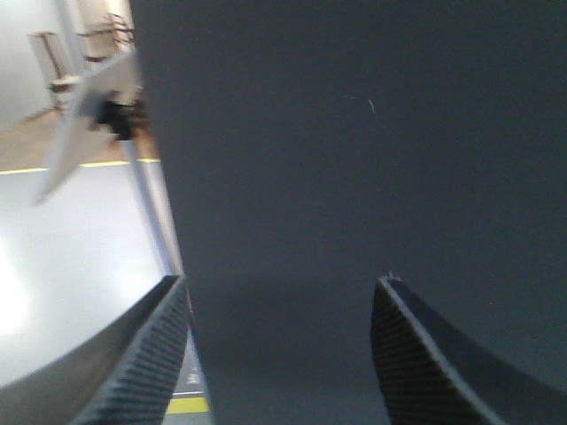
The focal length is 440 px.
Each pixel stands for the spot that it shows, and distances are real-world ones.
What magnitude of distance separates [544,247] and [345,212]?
0.175 metres

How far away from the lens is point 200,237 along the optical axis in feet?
1.324

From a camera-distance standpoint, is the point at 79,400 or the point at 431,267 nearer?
the point at 79,400

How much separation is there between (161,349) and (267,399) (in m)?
0.452

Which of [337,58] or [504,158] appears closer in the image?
[337,58]

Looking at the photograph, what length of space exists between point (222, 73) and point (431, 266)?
0.252 metres

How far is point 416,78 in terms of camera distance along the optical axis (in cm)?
30.2

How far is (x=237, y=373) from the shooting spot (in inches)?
19.05

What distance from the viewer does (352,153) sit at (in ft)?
1.167

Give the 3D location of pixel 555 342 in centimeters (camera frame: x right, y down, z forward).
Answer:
(26.5, 14.1, 43.8)

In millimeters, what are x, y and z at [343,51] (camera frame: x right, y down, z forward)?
(39, -99, 297)

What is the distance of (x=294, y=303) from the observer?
0.437 metres

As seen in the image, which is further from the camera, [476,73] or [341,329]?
[341,329]

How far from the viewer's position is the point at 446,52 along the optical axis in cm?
28.6

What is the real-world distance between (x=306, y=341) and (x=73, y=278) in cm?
198.8

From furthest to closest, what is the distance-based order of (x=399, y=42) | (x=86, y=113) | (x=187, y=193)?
(x=86, y=113) → (x=187, y=193) → (x=399, y=42)

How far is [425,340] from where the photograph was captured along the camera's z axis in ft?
0.282

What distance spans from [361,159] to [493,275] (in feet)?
0.562

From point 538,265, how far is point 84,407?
16.58 inches

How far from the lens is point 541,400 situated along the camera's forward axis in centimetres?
6.6

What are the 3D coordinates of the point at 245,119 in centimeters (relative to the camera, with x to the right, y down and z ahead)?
(-3.1, -6.3, 34.7)

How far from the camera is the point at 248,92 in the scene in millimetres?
331

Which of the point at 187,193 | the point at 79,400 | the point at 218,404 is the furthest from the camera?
the point at 218,404
